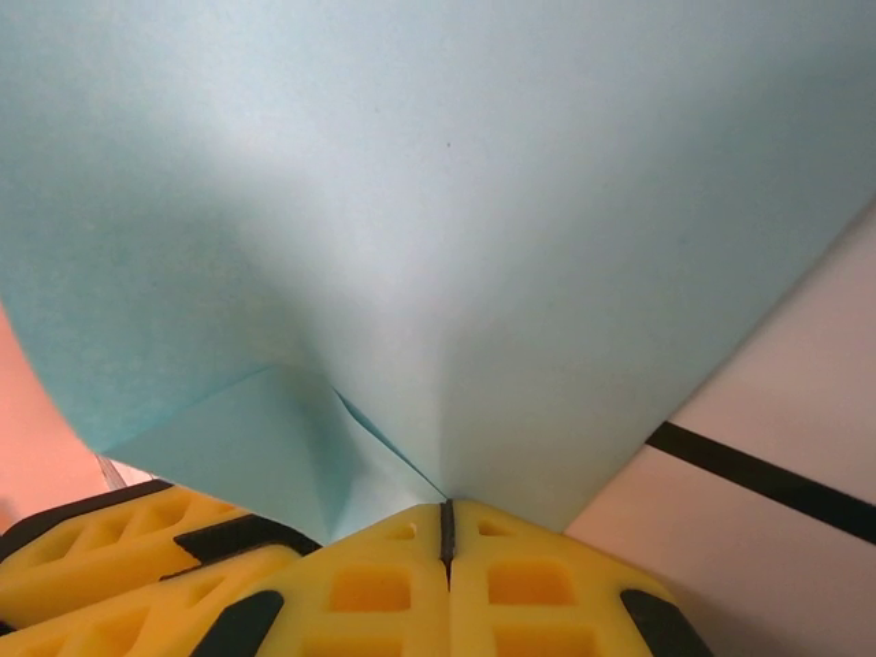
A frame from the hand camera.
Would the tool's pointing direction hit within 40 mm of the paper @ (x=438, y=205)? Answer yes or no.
No
